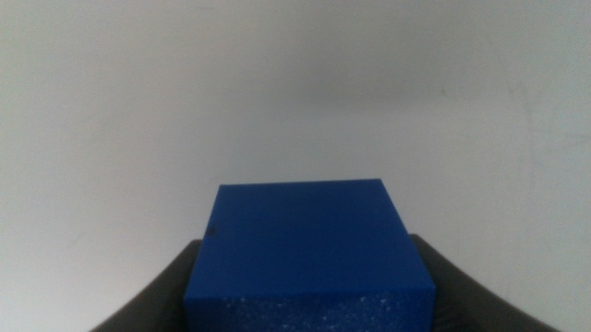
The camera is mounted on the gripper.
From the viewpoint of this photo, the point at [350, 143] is 178 mm away.
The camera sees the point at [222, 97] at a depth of 168 mm.
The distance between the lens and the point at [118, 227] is 179 mm.
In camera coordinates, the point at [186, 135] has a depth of 171 mm.
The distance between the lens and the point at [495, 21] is 163 mm.
